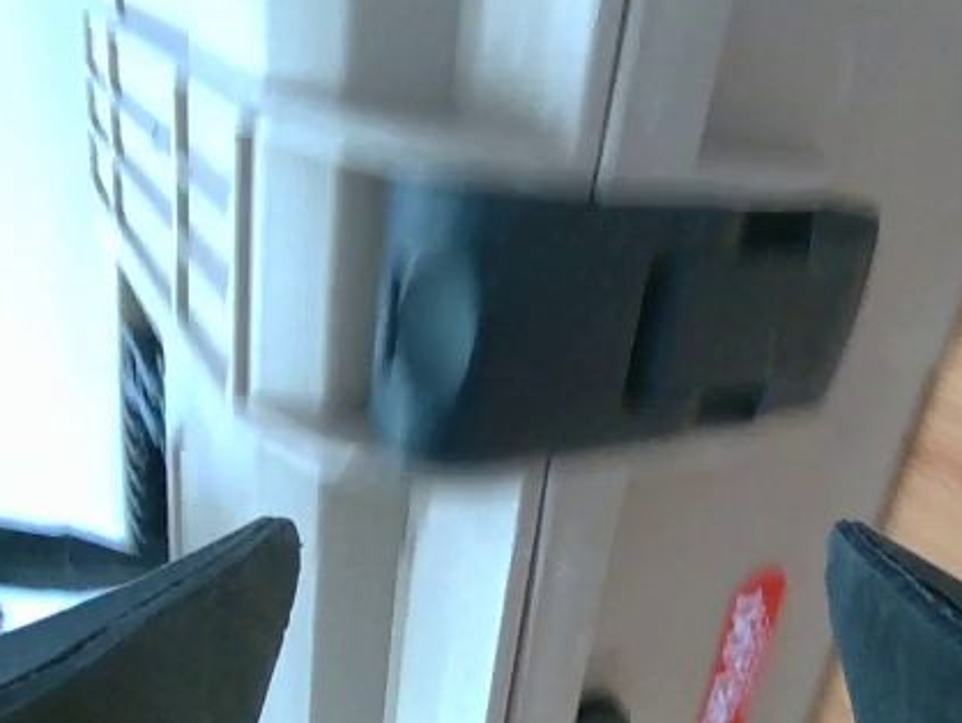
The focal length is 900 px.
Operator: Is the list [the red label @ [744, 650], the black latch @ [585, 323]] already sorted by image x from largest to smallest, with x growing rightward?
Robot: yes
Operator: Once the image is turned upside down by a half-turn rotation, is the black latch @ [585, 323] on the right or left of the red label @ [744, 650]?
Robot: right
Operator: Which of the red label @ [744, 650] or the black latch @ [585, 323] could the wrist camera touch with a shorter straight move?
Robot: the black latch
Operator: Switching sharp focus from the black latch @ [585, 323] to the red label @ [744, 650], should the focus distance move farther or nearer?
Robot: farther
